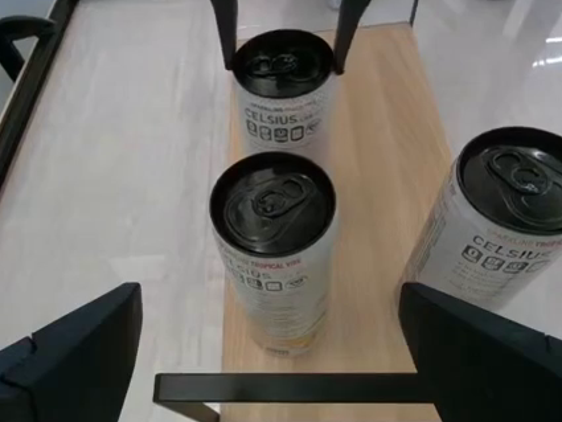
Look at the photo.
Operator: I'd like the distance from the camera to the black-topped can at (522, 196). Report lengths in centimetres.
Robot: 17.4
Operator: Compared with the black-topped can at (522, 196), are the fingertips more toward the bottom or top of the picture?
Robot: bottom
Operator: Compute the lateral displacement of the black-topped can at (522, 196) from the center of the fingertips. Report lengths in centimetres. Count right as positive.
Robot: +10.9
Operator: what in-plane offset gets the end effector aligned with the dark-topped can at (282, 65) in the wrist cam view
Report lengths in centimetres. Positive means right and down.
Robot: [+1.6, -5.9]
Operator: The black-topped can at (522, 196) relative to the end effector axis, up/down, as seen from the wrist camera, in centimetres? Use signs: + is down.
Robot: -0.8
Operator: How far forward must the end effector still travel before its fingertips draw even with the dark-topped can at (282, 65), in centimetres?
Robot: 14.3
